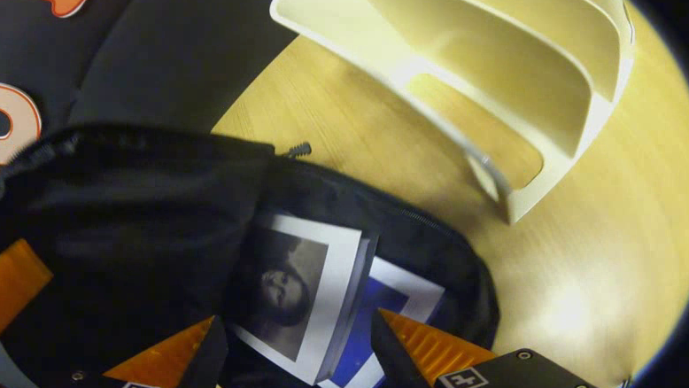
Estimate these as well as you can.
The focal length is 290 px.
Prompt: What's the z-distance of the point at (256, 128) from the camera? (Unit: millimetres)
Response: 475 millimetres

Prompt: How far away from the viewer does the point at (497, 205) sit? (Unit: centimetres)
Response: 22.8 centimetres

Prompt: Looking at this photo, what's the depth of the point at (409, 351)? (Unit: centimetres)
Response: 9.9 centimetres

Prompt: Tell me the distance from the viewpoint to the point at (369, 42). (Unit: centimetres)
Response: 25.0 centimetres

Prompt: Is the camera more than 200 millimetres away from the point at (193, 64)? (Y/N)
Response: Y

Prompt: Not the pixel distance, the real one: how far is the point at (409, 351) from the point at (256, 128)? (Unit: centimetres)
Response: 46.6 centimetres

